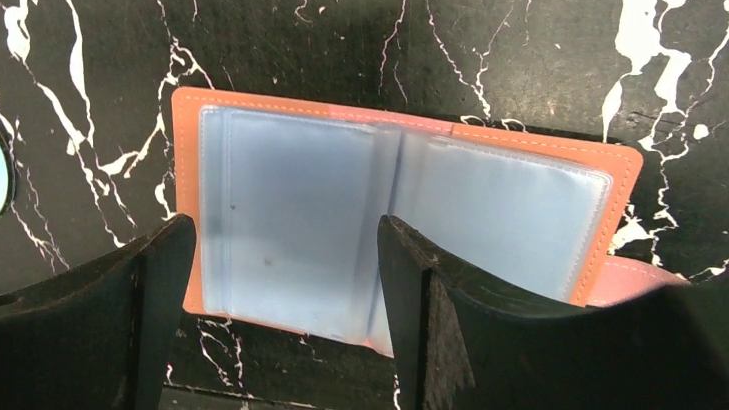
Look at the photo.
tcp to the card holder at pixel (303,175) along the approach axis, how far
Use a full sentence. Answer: Depth-wise, along the approach, the card holder at pixel (303,175) lies in front of the fingers by 0.020 meters.
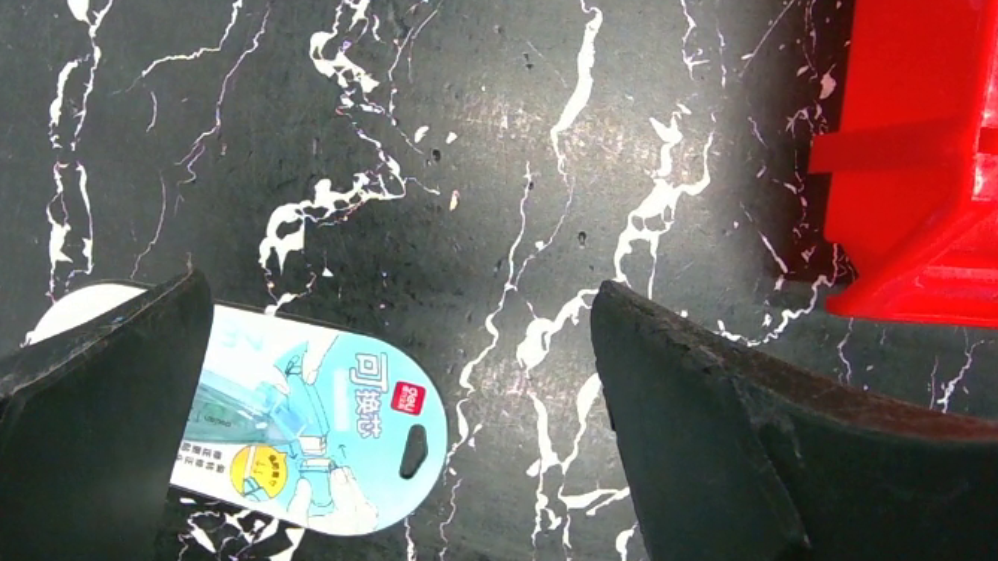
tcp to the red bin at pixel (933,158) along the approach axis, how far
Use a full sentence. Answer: Depth-wise, along the approach, the red bin at pixel (933,158) lies in front of the fingers by 0.043 meters.
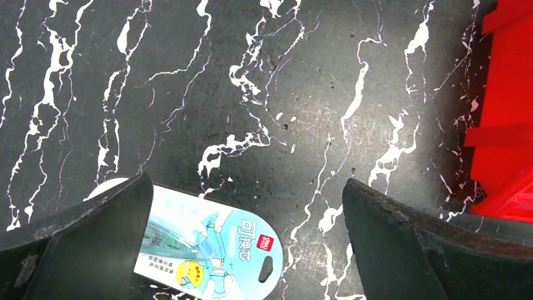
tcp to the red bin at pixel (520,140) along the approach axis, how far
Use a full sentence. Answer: Depth-wise, along the approach, the red bin at pixel (520,140) lies in front of the fingers by 0.043 meters.
